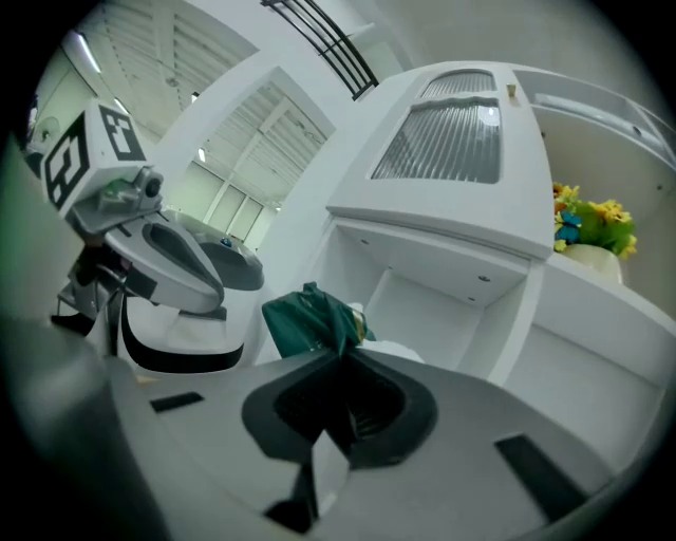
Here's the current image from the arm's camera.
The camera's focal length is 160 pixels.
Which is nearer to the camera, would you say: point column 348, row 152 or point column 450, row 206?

point column 450, row 206

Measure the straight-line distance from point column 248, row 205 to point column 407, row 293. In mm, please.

6592 mm

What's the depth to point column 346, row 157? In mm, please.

875 mm

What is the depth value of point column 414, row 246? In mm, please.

183 mm

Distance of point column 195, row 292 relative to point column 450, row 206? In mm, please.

242 mm

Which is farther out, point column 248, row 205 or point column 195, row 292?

point column 248, row 205

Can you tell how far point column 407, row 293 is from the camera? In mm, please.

375 mm

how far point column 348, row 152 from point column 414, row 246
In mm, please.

1014 mm

